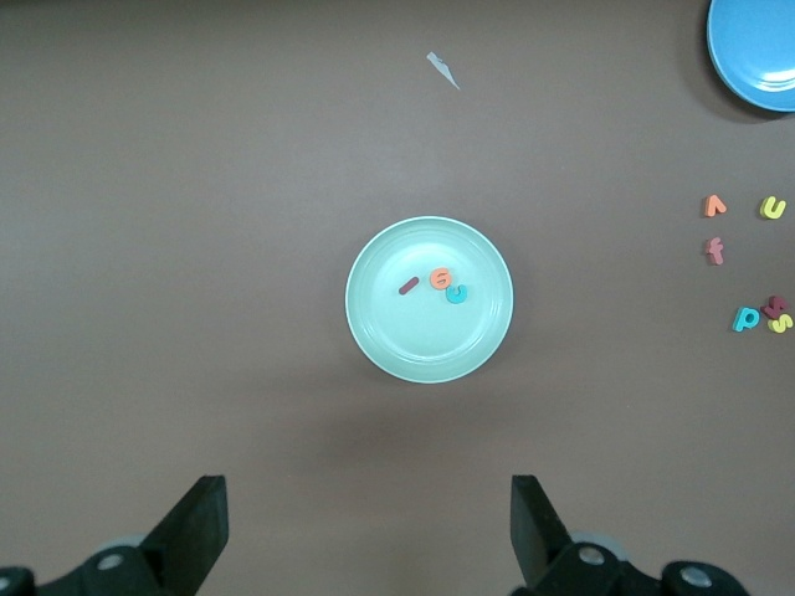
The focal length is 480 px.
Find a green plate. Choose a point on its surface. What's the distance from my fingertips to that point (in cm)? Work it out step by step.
Where the fingertips would meet: pixel (371, 485), depth ~ 16.4 cm
Green plate: pixel (426, 335), depth ~ 58.8 cm
Forward = object depth - fingertip depth = 58.8 - 16.4 = 42.4 cm
Right of the fingertips ~ 4.1 cm
Down from the fingertips ~ -2.3 cm
Straight-line distance = sqrt(forward**2 + right**2 + down**2) = sqrt(42.4**2 + 4.1**2 + (-2.3)**2) = 42.7 cm
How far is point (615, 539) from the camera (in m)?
0.63
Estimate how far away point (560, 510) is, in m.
0.62
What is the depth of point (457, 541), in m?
0.62
